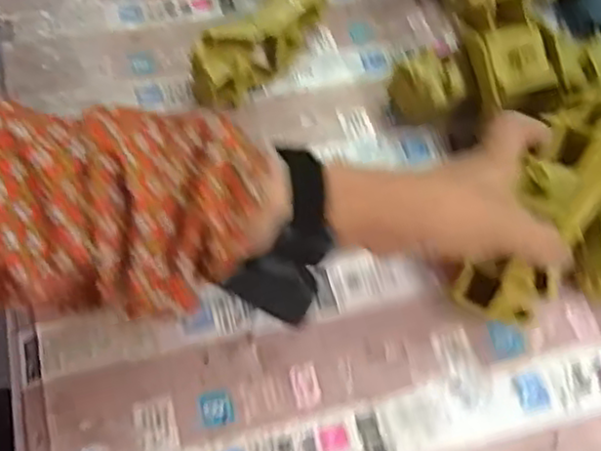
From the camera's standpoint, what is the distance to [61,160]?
0.315m

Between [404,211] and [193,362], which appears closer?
[404,211]

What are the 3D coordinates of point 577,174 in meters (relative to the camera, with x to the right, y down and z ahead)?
(0.172, -0.033, 0.442)

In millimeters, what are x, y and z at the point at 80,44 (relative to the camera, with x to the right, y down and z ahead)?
(-191, -156, 571)

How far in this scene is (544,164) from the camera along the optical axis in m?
0.440

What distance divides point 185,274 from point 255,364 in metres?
0.114

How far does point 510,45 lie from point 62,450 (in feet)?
1.298

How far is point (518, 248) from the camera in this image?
0.394m

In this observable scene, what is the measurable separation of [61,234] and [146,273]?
1.75 inches

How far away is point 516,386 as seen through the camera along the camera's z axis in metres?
0.443

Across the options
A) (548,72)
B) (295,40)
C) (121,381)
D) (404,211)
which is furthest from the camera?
(295,40)

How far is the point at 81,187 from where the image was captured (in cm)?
31.9

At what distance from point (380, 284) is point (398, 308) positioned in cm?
2.0

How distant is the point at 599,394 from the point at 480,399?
75 mm

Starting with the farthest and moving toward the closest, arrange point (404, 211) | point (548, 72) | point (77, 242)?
point (548, 72) → point (404, 211) → point (77, 242)

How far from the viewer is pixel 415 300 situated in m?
0.463

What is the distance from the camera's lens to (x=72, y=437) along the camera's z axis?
403 millimetres

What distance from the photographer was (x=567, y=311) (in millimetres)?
466

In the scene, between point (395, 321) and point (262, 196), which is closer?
point (262, 196)

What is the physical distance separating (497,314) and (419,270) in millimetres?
67

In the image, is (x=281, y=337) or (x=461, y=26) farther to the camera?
(x=461, y=26)

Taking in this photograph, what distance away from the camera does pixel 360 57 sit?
0.585 meters

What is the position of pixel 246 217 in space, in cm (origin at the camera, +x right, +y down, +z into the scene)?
(-2.8, -0.5, 34.0)
